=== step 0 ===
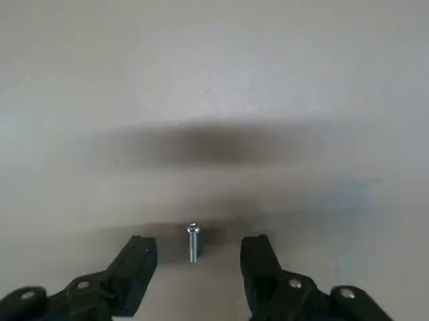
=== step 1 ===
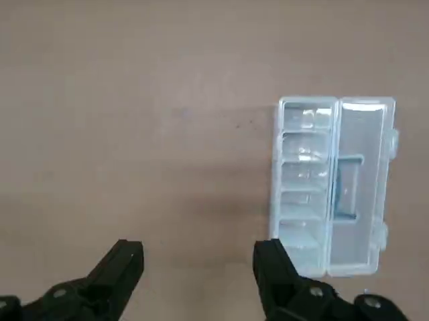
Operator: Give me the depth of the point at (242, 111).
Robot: 57.2 centimetres
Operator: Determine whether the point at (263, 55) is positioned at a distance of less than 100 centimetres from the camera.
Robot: yes
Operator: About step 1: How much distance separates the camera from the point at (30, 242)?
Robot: 63.0 centimetres
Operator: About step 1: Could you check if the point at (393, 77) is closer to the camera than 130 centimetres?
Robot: yes
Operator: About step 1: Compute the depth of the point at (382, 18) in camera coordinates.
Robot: 53.6 centimetres
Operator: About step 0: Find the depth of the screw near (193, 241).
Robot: 17.8 centimetres
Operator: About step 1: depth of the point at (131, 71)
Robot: 56.8 centimetres
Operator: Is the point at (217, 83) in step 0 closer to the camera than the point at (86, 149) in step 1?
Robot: yes
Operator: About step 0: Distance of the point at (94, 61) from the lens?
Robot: 16.5 centimetres
